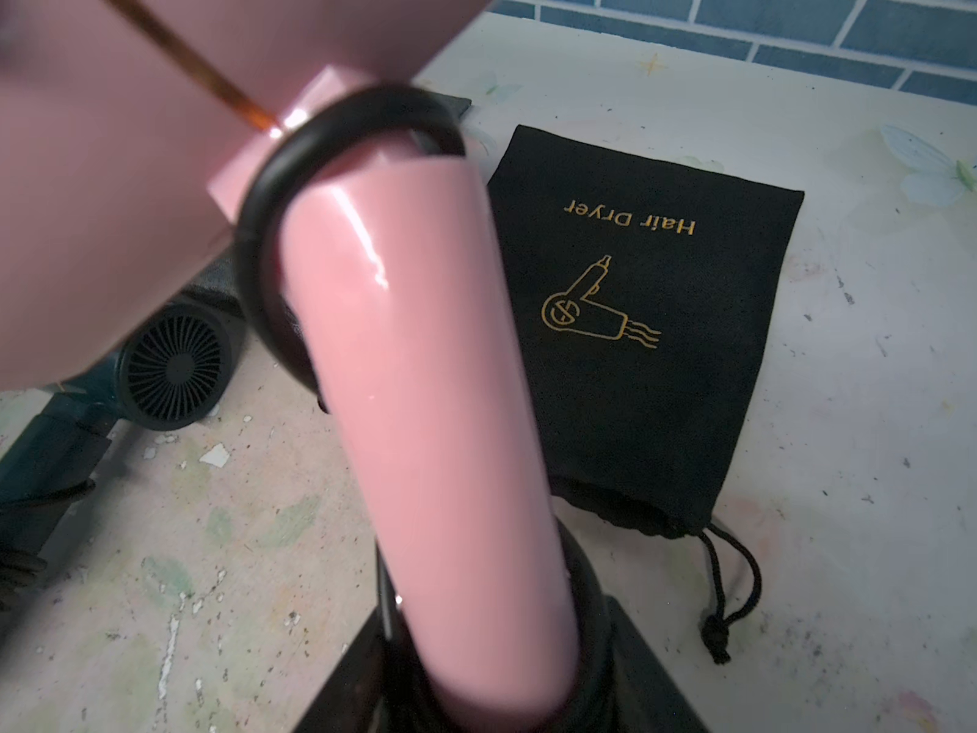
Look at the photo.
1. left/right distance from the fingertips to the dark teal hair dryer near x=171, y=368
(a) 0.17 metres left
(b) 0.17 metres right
a
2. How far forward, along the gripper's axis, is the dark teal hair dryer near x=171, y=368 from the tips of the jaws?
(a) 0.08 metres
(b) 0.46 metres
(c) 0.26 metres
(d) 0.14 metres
d
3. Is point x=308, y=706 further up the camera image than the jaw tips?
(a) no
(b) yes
a
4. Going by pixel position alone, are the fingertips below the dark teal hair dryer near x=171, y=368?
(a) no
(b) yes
b
